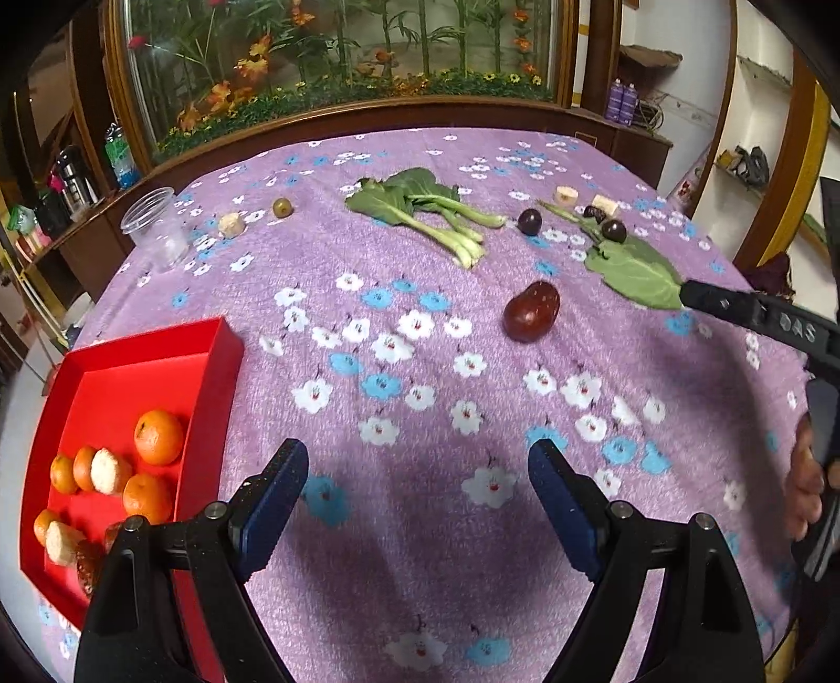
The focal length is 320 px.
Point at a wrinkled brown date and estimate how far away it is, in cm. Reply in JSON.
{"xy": [529, 316], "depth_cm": 19.0}
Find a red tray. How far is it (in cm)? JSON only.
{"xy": [182, 371], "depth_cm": 19.7}
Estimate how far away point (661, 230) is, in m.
0.309
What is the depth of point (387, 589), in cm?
12.0
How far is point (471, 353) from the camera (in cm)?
20.2
